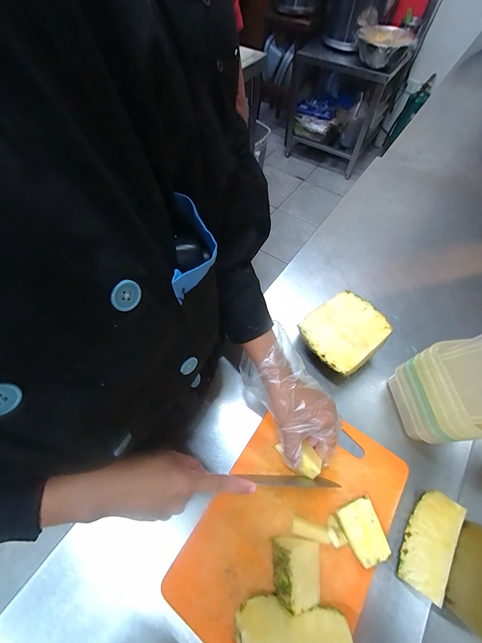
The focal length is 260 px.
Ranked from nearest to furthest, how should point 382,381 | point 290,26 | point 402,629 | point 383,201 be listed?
point 402,629 → point 382,381 → point 383,201 → point 290,26

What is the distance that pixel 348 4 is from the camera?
4.641 feet

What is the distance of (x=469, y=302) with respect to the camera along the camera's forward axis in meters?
0.487

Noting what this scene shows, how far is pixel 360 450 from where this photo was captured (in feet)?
1.230

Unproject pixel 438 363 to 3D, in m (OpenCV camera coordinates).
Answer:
(0.233, 0.049, 0.308)

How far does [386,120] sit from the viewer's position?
75.03 inches

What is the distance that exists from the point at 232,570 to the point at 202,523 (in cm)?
5.9

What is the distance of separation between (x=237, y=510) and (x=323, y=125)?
7.450 ft

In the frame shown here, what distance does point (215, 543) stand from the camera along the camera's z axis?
323 mm

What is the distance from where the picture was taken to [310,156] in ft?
6.644

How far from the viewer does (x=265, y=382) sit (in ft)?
1.083

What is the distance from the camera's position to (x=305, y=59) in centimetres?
170.0

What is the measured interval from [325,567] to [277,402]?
200 mm

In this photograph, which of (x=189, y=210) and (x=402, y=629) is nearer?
(x=189, y=210)

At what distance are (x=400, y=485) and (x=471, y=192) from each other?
73.2 cm

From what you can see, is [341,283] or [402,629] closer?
[402,629]

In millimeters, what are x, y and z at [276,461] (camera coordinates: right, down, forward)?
(49, 195, 366)

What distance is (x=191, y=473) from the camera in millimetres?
285

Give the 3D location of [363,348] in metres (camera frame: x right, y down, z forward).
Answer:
(0.182, 0.040, 0.390)

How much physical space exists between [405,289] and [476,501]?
1.118ft

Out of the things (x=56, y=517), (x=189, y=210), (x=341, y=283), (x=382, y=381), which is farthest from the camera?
(x=341, y=283)

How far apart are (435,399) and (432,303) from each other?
250 mm

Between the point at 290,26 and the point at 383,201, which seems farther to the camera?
the point at 290,26
